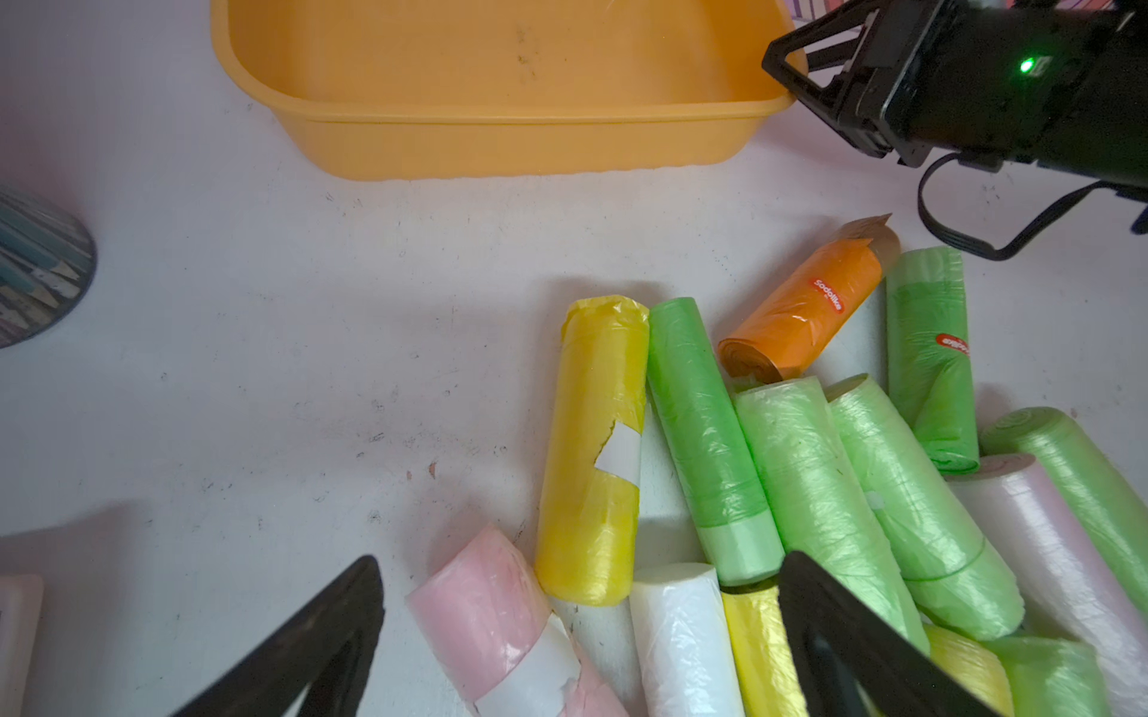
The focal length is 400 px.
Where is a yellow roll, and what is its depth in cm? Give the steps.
Pixel: (588, 511)
Opposite edges: (549, 446), (637, 453)
Size in pixels = sqrt((637 - 549)^2 + (453 - 446)^2) = 88 px
Physical size ≈ 4.5 cm
Depth = focal length * physical size / size in pixels = 400 * 4.5 / 88 = 20.5 cm
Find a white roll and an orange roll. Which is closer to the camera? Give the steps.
White roll: at (675, 596), depth ≈ 18.9 cm
Orange roll: at (779, 339), depth ≈ 23.7 cm
Comparison: 18.9 < 23.7
Answer: white roll
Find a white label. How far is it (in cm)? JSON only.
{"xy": [532, 691], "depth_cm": 16.1}
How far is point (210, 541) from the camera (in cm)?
19.3
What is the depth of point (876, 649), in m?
0.065
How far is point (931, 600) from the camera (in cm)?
22.0
